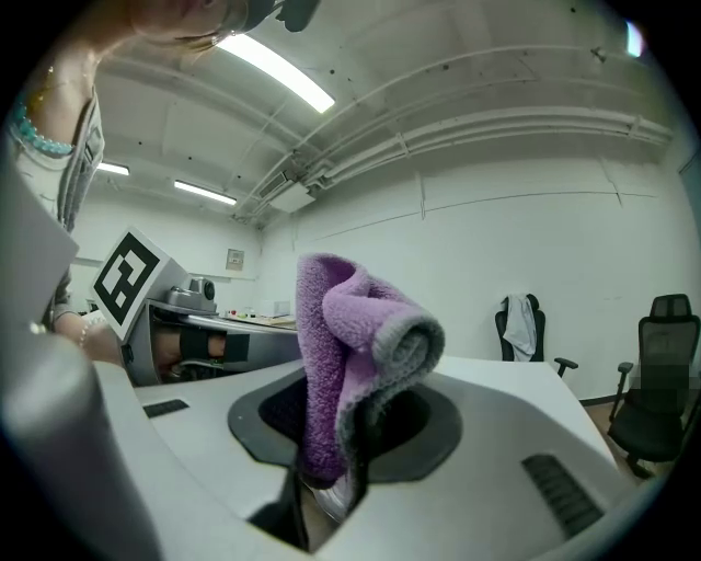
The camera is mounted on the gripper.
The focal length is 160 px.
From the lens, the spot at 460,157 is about 1590 mm away.
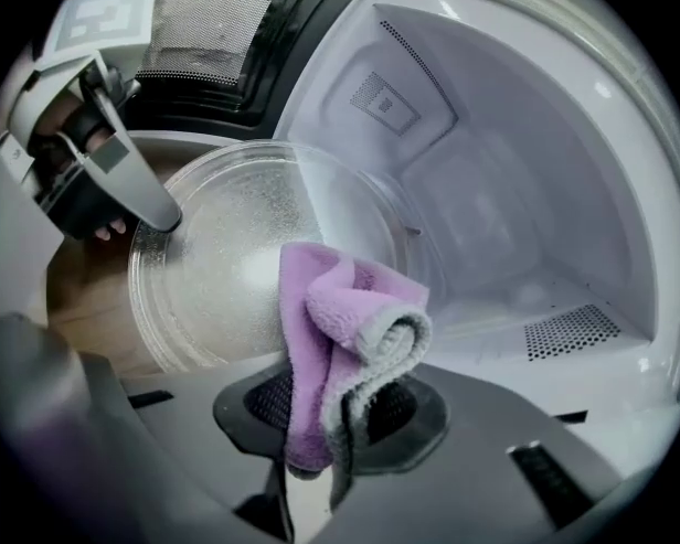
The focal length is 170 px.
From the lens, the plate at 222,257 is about 124 mm away.
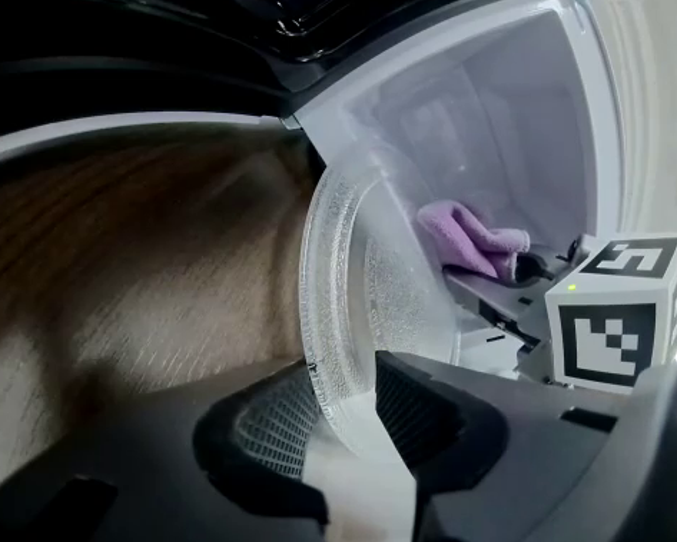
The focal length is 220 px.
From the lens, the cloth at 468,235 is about 173 mm away.
